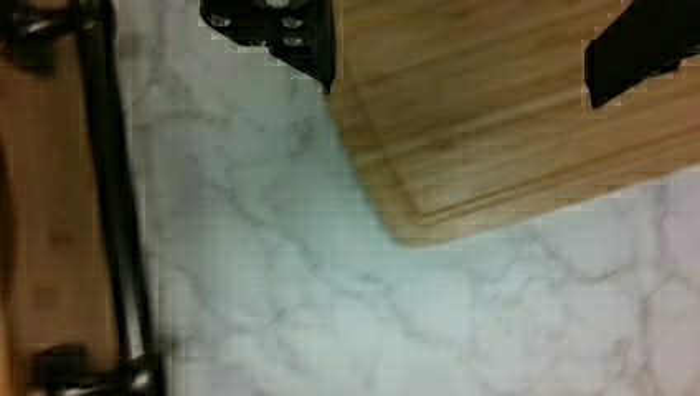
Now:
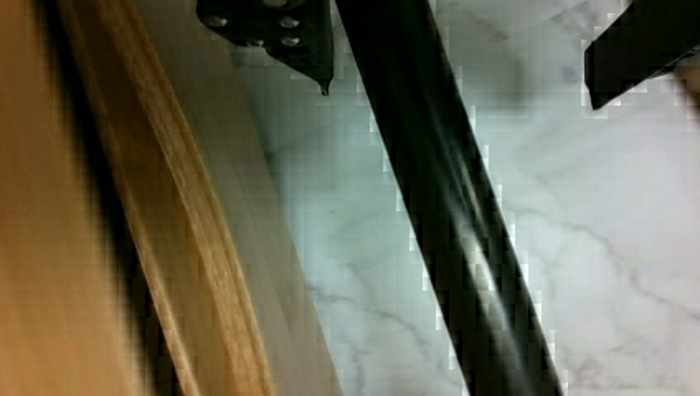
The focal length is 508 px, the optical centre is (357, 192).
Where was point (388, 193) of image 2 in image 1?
[189, 204]
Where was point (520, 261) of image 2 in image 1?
[253, 251]
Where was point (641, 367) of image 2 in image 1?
[309, 319]
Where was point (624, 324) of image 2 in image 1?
[303, 294]
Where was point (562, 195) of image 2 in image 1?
[280, 217]
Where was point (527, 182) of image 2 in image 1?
[263, 208]
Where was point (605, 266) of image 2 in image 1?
[297, 260]
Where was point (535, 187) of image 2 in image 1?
[267, 211]
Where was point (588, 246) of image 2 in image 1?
[290, 247]
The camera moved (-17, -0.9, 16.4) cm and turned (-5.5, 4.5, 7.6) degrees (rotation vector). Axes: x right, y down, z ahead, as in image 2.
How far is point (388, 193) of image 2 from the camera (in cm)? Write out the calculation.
Match in image 1: (189, 204)
Lens distortion: small
With the camera's turn undone = (189, 204) rotated by (5.5, -4.5, -7.6) degrees = (143, 180)
Disparity in x = 143 - 388 = -245 px
Pixels from centre = 143 - 357 = -214 px
Depth = (focal length × move right - pixels from centre × move ahead) / disparity = (508 × (-17) - (-214) × 16.4) / (-245) = (-8636 - (-3509.6)) / (-245) = -5126.4 / (-245) = 20.9 cm
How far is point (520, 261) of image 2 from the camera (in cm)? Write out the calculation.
Match in image 1: (253, 251)
Lens distortion: small
With the camera's turn undone = (253, 251) rotated by (5.5, -4.5, -7.6) degrees = (217, 219)
Disparity in x = 217 - 520 = -303 px
Pixels from centre = 217 - 357 = -140 px
Depth = (focal length × move right - pixels from centre × move ahead) / disparity = (508 × (-17) - (-140) × 16.4) / (-303) = (-8636 - (-2296)) / (-303) = -6340 / (-303) = 20.9 cm
